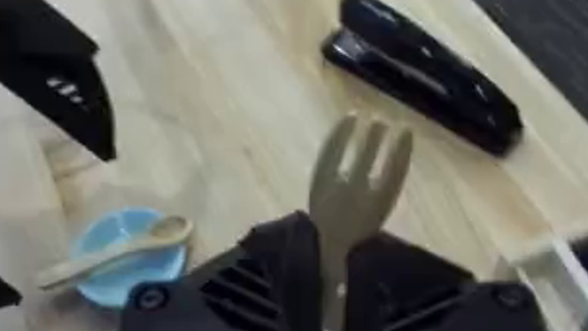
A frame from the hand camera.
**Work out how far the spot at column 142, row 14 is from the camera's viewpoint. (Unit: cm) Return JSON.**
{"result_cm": 66.7}

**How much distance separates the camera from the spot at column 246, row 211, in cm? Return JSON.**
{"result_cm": 53.0}

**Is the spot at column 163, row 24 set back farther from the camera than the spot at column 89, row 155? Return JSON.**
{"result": true}

